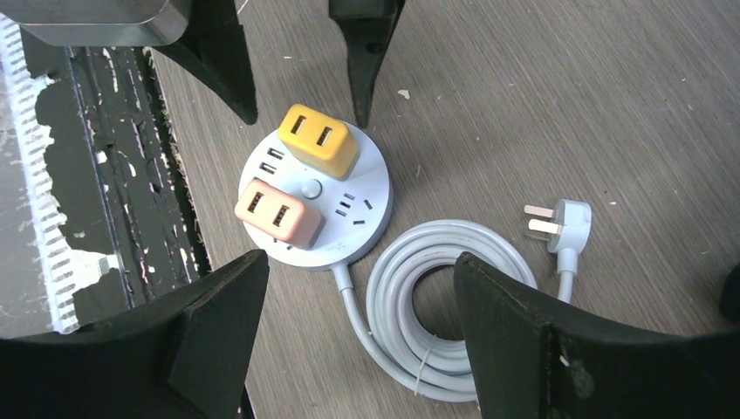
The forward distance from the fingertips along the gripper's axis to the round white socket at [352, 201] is 8.9 centimeters.
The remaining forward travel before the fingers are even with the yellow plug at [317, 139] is 9.3 centimeters.
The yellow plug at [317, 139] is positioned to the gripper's left.
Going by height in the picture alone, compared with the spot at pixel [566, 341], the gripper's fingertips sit higher.
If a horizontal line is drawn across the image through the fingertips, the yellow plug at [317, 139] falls above it.
